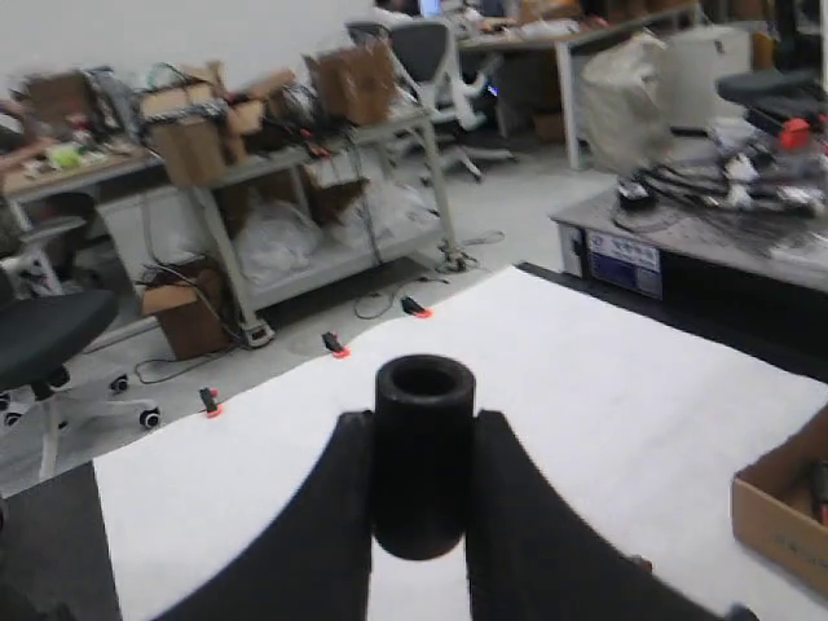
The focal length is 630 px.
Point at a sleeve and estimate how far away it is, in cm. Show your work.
Pixel: (424, 487)
Endpoints: (416, 561), (427, 353)
Apparent span = √((427 − 416)² + (561 − 353)²) = 208 px
True span ≈ 3.7 cm
Depth = focal length × true span / apparent span = 630 × 3.7 / 208 = 11.2 cm
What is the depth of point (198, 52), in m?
3.49
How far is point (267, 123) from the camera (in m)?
2.37
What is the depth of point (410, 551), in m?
0.11
